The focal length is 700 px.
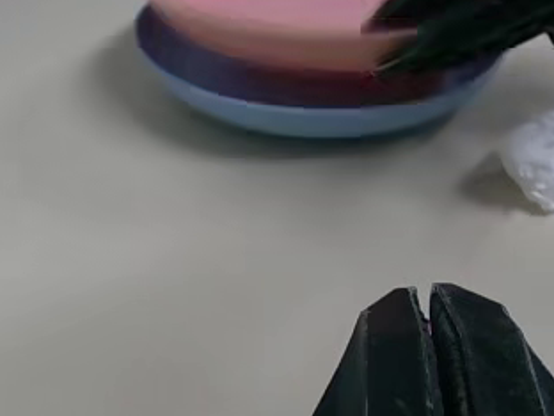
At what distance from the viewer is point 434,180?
0.292 m

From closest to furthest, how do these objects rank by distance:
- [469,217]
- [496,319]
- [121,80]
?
[496,319], [469,217], [121,80]

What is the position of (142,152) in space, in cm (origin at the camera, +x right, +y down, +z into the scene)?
(-5.9, -2.5, 32.7)

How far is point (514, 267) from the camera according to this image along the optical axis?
0.248 meters

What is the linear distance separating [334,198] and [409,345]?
0.215m

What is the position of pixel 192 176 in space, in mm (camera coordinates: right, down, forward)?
(-35, -13, 309)

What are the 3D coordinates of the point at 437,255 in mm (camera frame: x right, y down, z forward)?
(61, 18, 257)

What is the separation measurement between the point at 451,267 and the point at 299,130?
0.096m

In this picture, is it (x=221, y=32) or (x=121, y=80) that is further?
(x=121, y=80)

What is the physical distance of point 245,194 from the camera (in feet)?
0.969

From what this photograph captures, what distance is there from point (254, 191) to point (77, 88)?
0.139m

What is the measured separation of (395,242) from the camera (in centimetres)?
26.5

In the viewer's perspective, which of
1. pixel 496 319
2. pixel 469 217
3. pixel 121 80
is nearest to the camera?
pixel 496 319

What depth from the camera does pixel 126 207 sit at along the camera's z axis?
29.6 cm

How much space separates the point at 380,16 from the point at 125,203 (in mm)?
135

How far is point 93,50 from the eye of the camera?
0.417 m

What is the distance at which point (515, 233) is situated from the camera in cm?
26.2

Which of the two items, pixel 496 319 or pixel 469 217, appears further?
pixel 469 217

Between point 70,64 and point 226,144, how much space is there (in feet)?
0.428

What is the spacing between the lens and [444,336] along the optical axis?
7.6cm

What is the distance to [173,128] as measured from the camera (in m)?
0.340

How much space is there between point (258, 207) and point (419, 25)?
100 millimetres

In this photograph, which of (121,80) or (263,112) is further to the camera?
(121,80)
